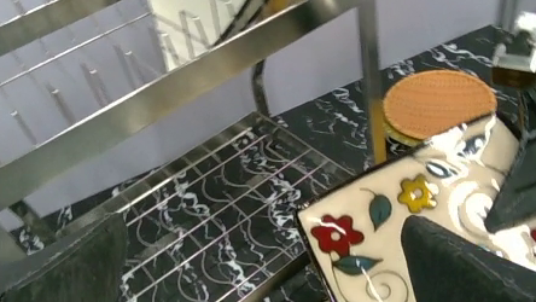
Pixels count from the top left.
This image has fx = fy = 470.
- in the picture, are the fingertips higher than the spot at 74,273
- Yes.
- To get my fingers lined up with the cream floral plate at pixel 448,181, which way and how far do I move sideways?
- Right: 0.151 meters.
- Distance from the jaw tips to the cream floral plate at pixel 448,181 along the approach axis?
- 0.174 meters.
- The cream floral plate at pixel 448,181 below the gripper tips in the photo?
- No.
